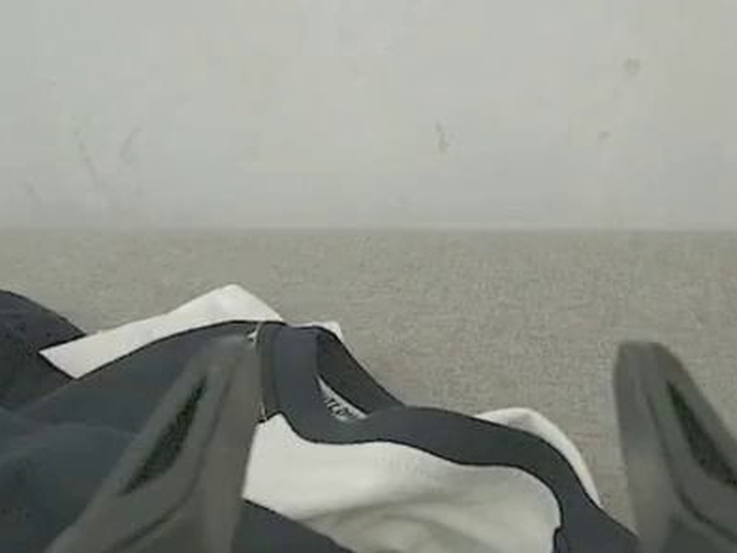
**Question:** From this vantage point, how far off is the point at column 625, row 181? A rough figure will do. Don't use digits.
**Answer:** sixty centimetres

**Question:** which one is more distant the point at column 151, row 57 or the point at column 392, row 375
**Answer:** the point at column 151, row 57

**Question:** If I drew a straight line from the point at column 151, row 57 to the point at column 87, row 40, how long would it be? A rough figure will do. Don't use digits.
**Answer:** five centimetres

